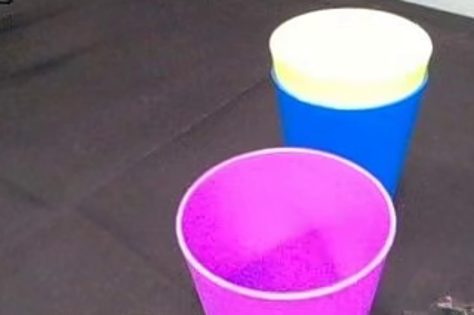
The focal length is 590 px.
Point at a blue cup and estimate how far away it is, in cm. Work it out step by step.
Position in the image: (368, 136)
Edge pixels: (283, 131), (411, 137)
Span in the image = √((411 − 283)² + (137 − 131)²) = 128 px
True span ≈ 5.2 cm
Distance from the camera = focal length × true span ÷ span in the image = 590 × 5.2 ÷ 128 = 24.0 cm
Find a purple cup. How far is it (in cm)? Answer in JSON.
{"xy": [286, 229], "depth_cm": 21.0}
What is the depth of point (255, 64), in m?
0.419
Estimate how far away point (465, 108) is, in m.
0.357
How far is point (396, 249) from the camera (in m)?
0.266
